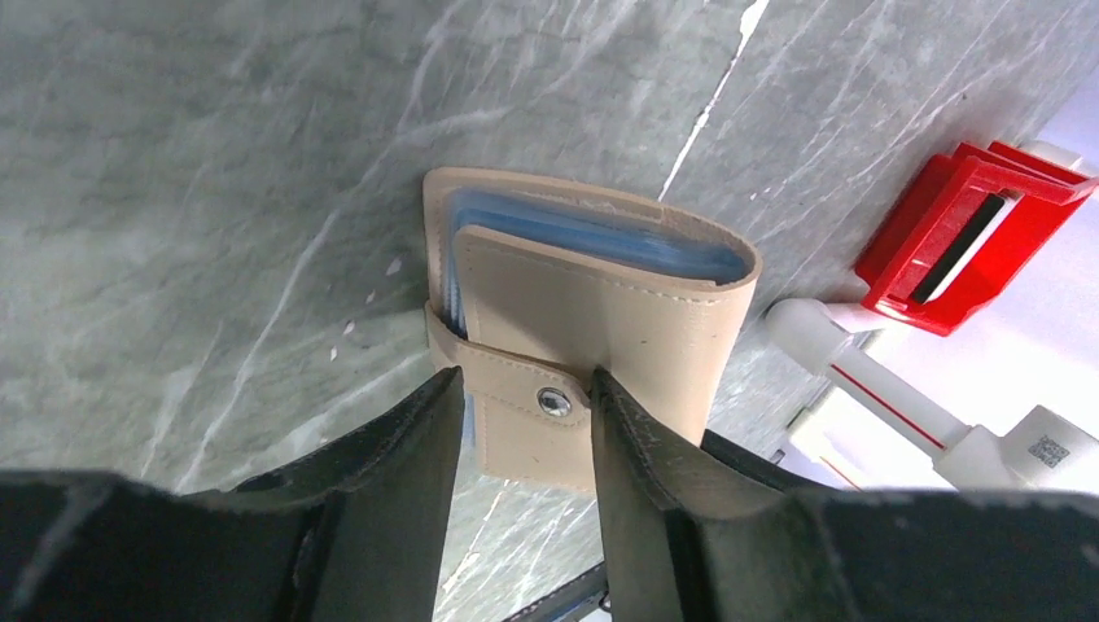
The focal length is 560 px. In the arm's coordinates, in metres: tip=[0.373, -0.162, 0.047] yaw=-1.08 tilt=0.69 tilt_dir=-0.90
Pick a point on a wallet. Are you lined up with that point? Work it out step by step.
Wallet: at (585, 279)
Going straight down, the gripper lands at: (525, 380)
Gap right in the image ≈ 0.011 m
Gap up in the image ≈ 0.035 m
Image right, in the arm's axes = (cos(yaw), sin(yaw)) = (cos(-1.08), sin(-1.08)) = (0.471, -0.882)
Image up, in the arm's axes = (-sin(yaw), cos(yaw)) = (0.882, 0.471)
Move = gap right × image right + gap up × image up = 0.011 × (0.471, -0.882) + 0.035 × (0.882, 0.471) = (0.036, 0.007) m
Target = tip + move = (0.373, -0.162) + (0.036, 0.007) = (0.409, -0.155) m
Length of the move = √(0.036² + 0.007²) = 0.037 m
Lined up (within 0.02 m)? 0.037 ≥ 0.02, so no
